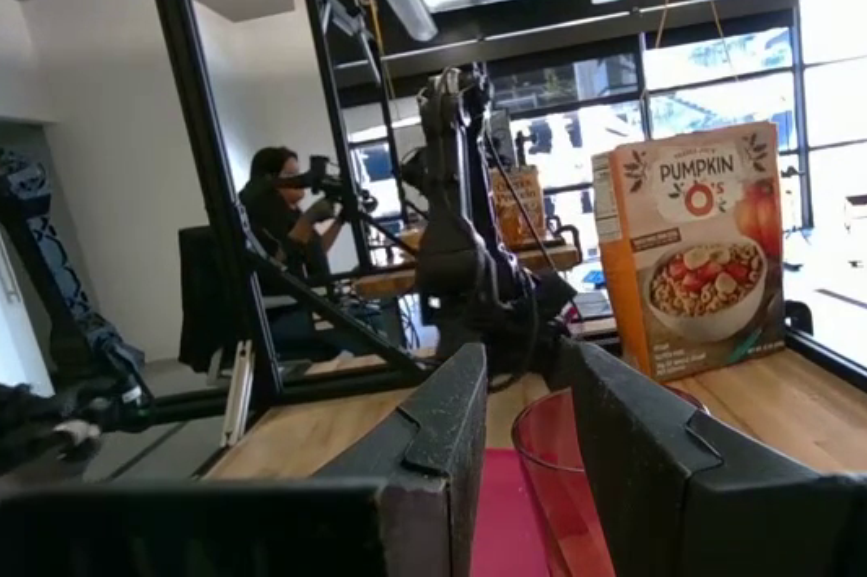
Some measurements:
The box seen at (x=685, y=187) has a width of 218 mm.
The camera's distance to the box seen at (x=685, y=187) comes out to 623 mm.
